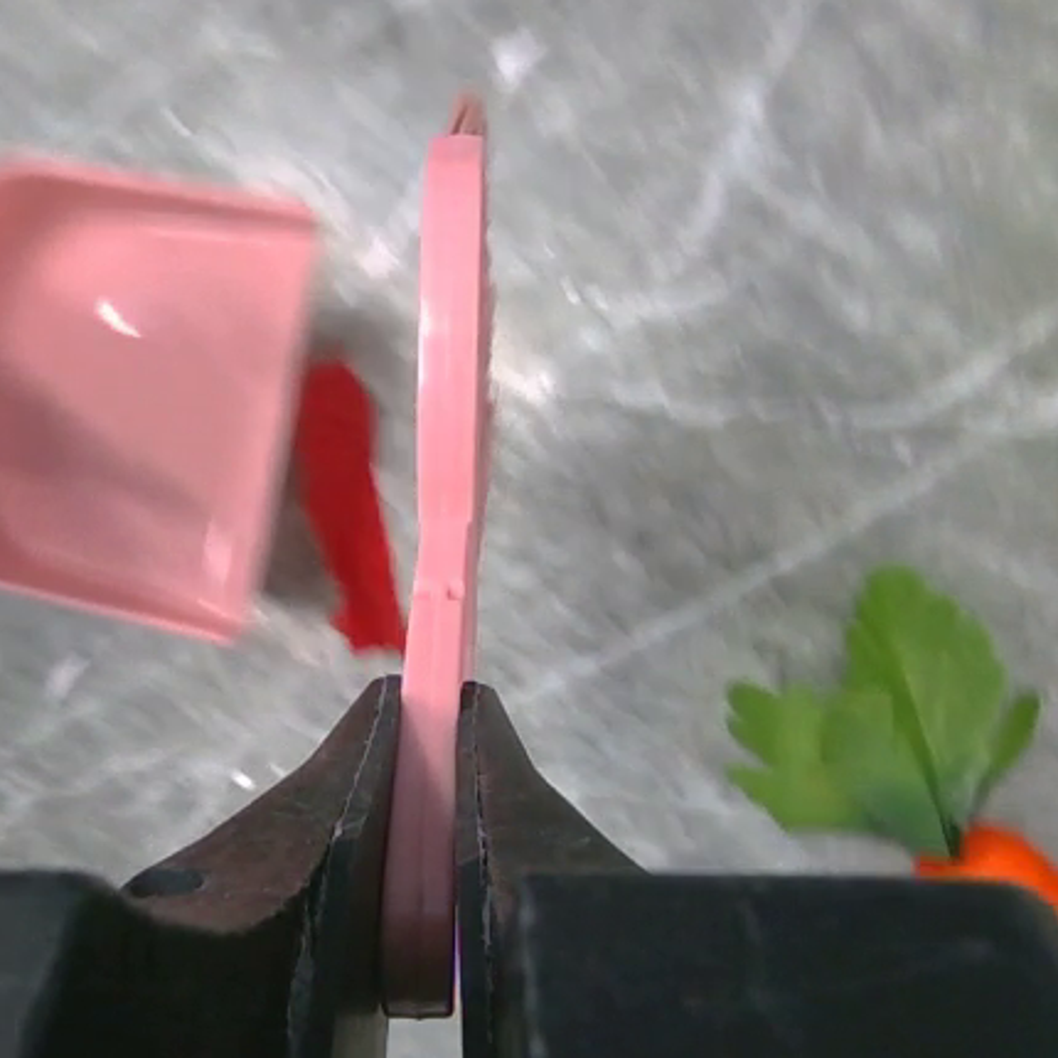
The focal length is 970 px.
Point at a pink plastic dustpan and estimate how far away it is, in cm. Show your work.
Location: (111, 321)
Opposite edges: (64, 601), (131, 178)
Size in the image = √((131 − 64)² + (601 − 178)²) = 428 px
Physical size ≈ 14.8 cm
Depth = focal length × physical size / size in the image = 970 × 14.8 / 428 = 33.5 cm
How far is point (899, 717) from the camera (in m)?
0.312
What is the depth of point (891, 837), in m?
0.343
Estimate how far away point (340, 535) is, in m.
0.375
